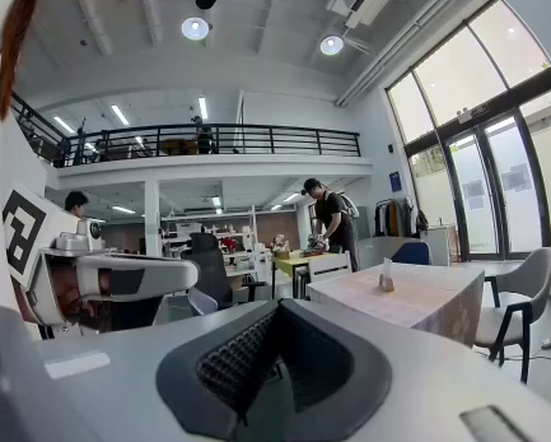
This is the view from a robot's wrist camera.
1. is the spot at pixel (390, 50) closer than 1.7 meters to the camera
No
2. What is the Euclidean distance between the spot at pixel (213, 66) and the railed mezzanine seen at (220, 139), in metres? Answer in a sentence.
A string stretched from the spot at pixel (213, 66) to the railed mezzanine seen at (220, 139) would measure 2.18 meters.
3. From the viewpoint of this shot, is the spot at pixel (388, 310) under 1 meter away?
Yes
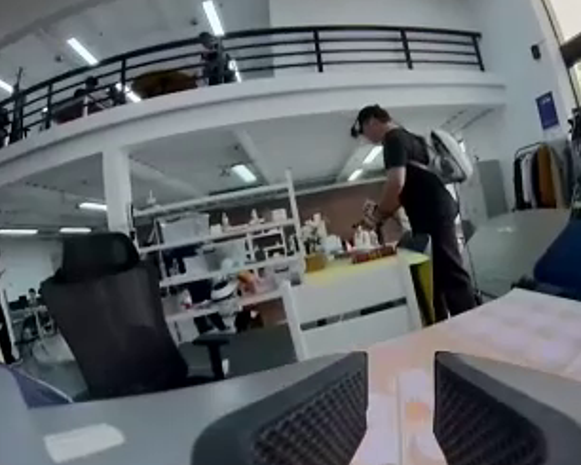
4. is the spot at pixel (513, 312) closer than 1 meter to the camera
Yes
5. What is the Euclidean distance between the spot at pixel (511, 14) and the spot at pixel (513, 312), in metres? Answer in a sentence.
A string stretched from the spot at pixel (511, 14) to the spot at pixel (513, 312) would measure 4.63 meters.
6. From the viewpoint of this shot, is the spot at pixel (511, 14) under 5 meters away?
Yes
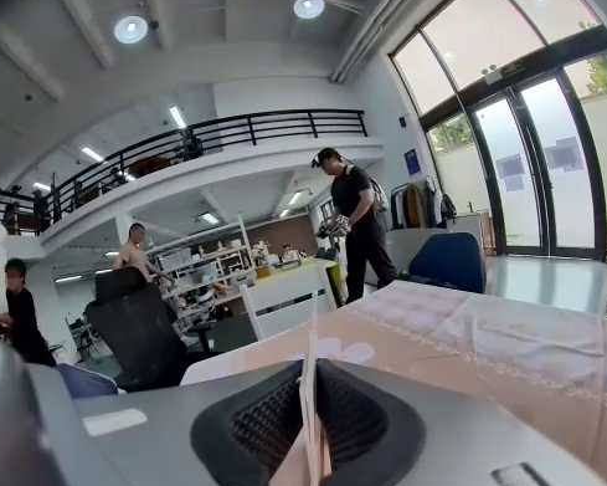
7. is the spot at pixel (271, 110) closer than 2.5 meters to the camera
No
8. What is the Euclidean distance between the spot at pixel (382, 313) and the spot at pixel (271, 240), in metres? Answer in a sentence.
A string stretched from the spot at pixel (382, 313) to the spot at pixel (271, 240) would measure 6.58 meters.
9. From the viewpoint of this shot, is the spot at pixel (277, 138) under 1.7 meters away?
No
